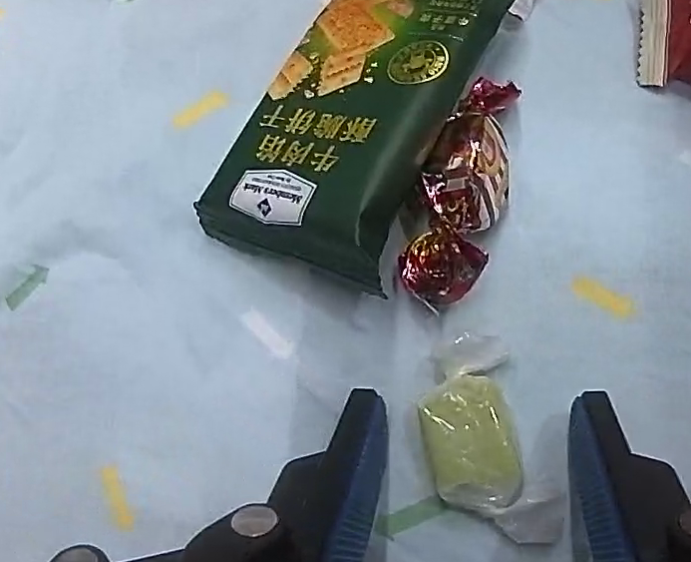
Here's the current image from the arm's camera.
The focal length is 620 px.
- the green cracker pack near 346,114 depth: 128 millimeters
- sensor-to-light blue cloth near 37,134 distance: 160 millimeters
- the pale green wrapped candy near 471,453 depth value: 117 millimeters
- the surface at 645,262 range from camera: 130 millimeters
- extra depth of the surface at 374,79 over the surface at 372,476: 24 millimeters
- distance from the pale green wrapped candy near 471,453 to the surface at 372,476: 23 millimeters
